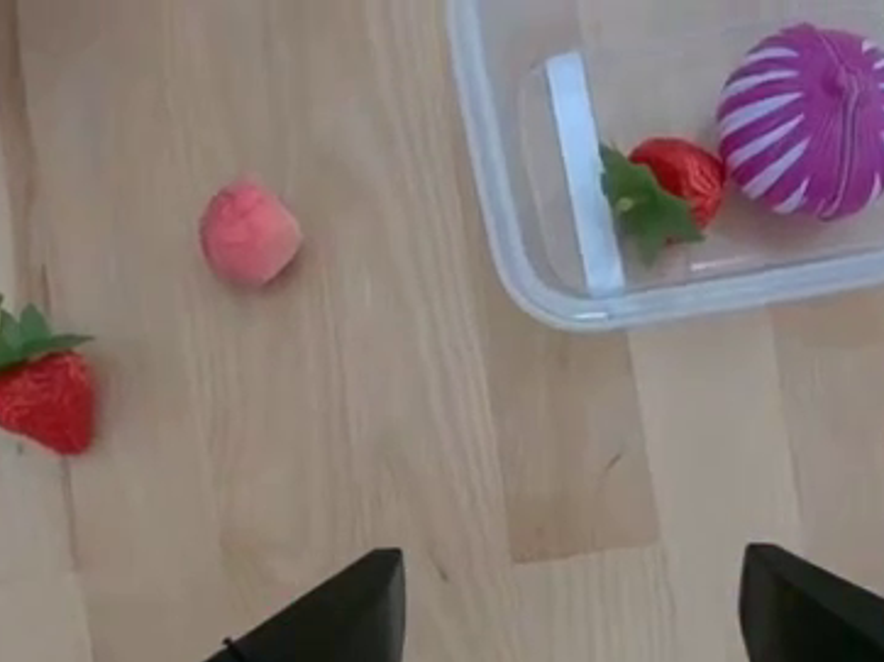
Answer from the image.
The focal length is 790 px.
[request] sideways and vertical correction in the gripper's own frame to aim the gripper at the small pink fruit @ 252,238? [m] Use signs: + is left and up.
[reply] (+0.084, +0.030)
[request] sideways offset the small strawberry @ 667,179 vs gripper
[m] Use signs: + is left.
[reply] -0.041
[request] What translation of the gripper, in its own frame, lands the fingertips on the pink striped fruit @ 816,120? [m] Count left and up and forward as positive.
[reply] (-0.079, +0.063, +0.140)
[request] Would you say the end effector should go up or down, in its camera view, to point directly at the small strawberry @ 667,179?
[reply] up
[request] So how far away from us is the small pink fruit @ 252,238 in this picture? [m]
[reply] 0.238
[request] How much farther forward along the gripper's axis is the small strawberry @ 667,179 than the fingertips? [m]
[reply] 0.149
